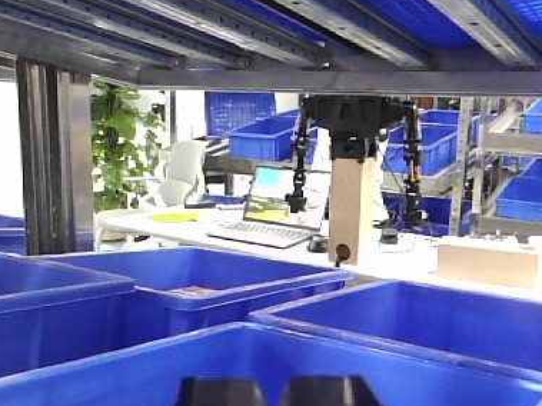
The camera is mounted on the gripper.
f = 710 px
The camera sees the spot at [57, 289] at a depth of 27.6 inches.
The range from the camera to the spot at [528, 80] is 36.7 inches.
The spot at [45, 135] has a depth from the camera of 44.2 inches.
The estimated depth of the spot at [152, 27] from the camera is 36.6 inches.
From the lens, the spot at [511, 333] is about 39.2 inches away.
